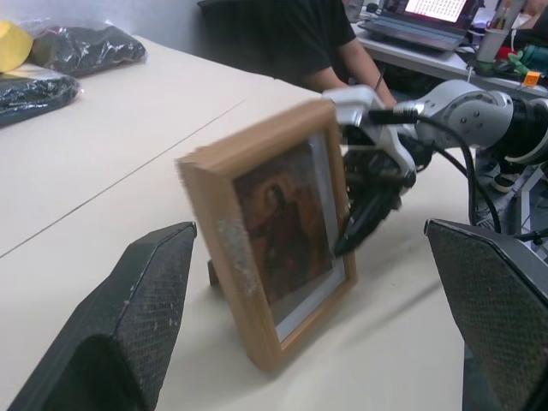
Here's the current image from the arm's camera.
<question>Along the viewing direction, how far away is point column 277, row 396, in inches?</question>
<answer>It's 9.4 inches away.</answer>
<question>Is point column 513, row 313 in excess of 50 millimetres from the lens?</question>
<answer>yes</answer>
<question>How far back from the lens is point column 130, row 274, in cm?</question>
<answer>6.7 centimetres, roughly.</answer>
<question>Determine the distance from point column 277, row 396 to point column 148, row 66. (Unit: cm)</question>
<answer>64.4 centimetres or so.</answer>
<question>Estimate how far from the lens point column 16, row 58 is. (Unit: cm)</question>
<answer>Close to 55.3 centimetres.</answer>
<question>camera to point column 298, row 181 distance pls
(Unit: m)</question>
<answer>It's 0.235 metres away.</answer>
